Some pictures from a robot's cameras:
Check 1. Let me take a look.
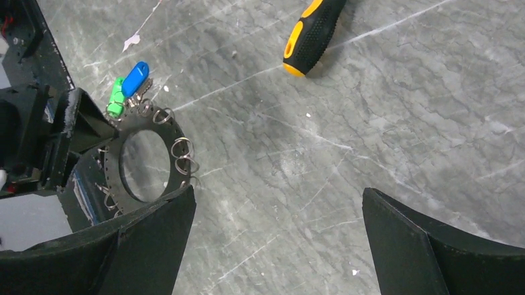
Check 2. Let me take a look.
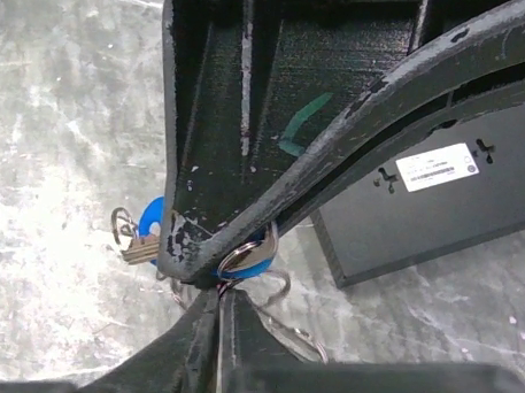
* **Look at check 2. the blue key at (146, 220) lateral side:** left
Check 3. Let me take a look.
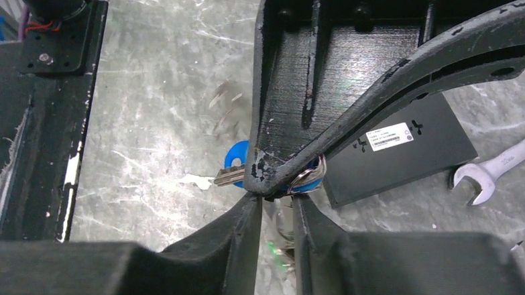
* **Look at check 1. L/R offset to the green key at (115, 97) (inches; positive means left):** 8
